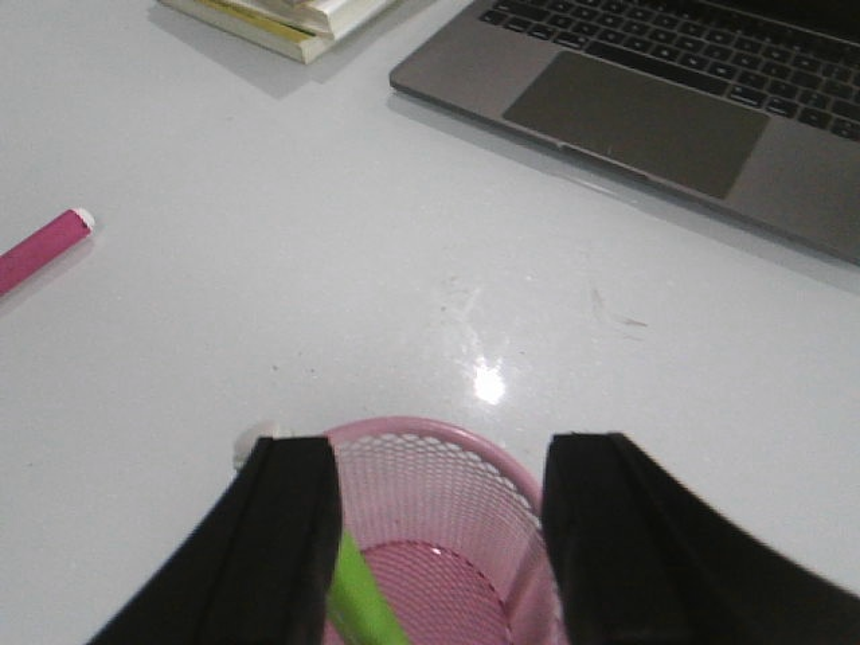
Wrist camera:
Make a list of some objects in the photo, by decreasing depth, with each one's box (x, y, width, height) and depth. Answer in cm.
1. gray laptop: [391, 0, 469, 263], 40.4 cm
2. pink marker: [0, 208, 94, 89], 34.6 cm
3. pink mesh pen holder: [327, 418, 240, 227], 22.6 cm
4. green marker: [328, 531, 82, 114], 16.7 cm

